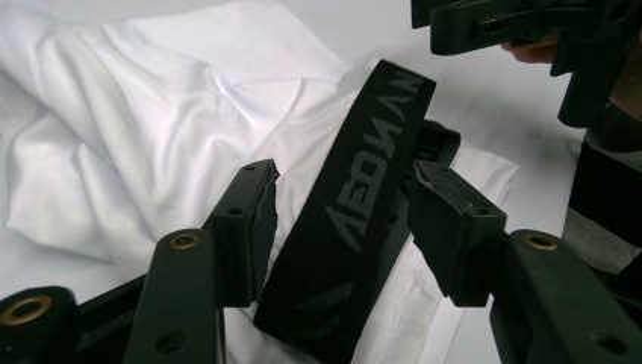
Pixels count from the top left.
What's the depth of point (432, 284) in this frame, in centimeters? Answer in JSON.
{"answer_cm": 15.5}
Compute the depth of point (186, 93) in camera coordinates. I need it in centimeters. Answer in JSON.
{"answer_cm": 18.8}
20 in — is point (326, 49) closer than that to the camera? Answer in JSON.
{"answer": true}
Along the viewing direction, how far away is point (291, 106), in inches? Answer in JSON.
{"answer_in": 8.0}
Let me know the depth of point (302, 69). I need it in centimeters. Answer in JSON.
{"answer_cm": 23.1}
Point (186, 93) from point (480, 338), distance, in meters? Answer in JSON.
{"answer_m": 0.197}
